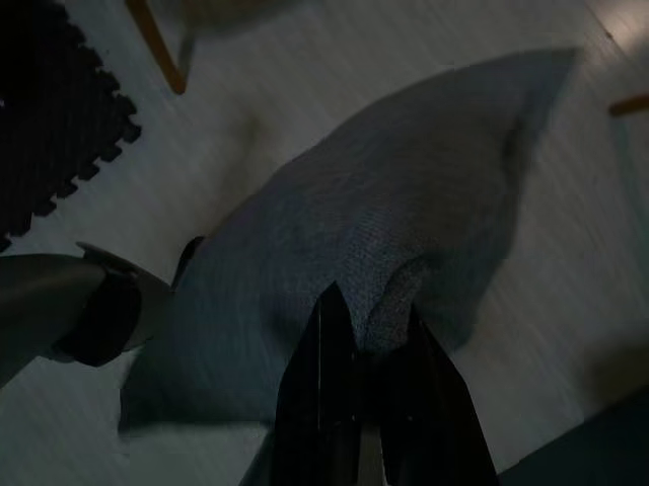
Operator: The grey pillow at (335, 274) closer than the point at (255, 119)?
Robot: Yes.
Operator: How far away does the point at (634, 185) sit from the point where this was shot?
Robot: 55.5cm.
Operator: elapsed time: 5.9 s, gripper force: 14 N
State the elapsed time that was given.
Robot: 5.9 s
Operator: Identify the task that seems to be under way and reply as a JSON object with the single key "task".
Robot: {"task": "picking up or moving a grey pillow-like item with a gripper"}
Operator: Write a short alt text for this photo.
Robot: Dim view of gripper holding grey fabric item
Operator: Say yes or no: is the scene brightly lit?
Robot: No, it's dim.
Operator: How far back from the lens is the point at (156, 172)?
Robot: 64.4cm.
